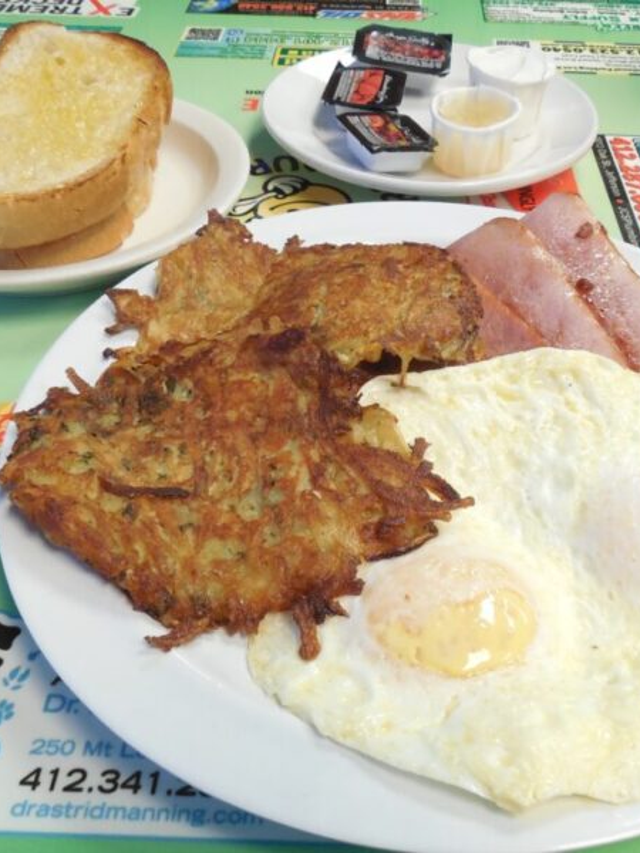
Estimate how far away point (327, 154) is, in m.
0.414
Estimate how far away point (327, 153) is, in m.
0.414
